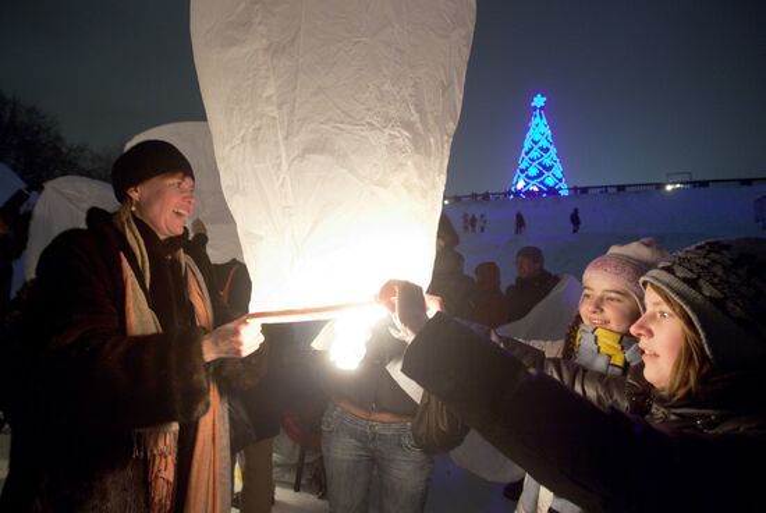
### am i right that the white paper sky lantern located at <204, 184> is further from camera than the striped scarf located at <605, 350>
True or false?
True.

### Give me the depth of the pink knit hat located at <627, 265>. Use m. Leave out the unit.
1.95

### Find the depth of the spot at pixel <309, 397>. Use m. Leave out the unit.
3.24

